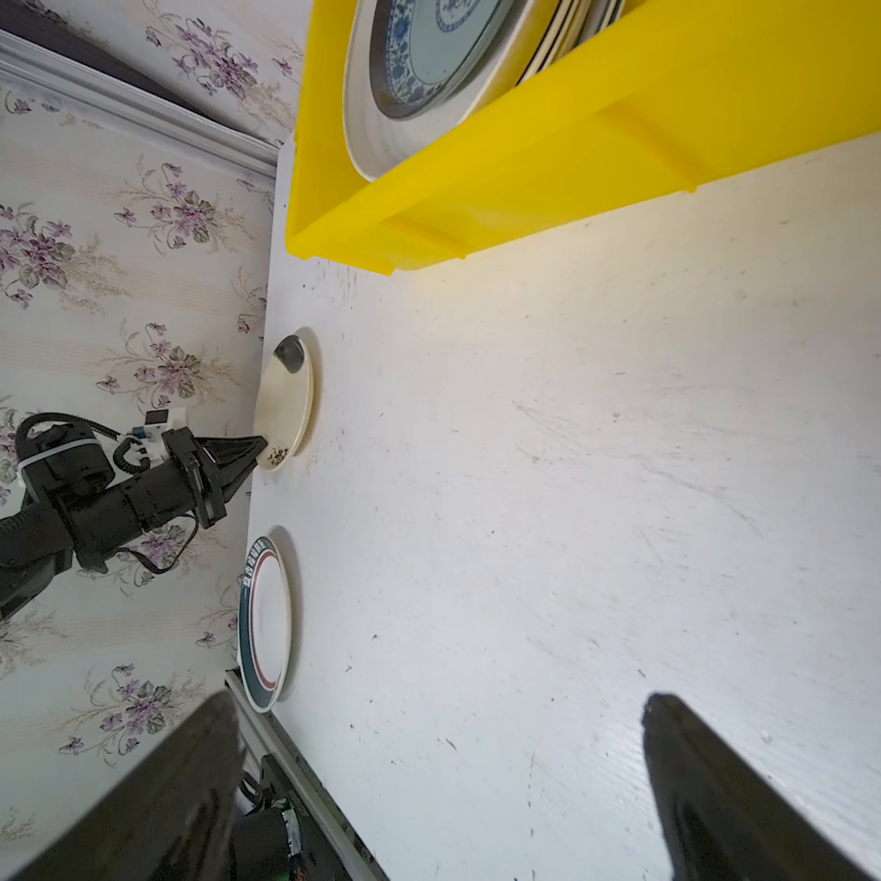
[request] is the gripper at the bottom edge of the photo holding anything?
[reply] no, its two dark fingers are open with nothing between them.
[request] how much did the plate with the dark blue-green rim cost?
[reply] i can't tell its price from a photo.
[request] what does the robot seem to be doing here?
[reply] it looks like robot arms are moving plates between the table and a yellow bin.
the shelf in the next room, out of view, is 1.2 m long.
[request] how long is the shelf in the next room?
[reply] 1.2 m
[request] Please say distance from gripper finger tip until the yellow plastic bin at (675, 99). [meters] Round it.
[reply] 0.17
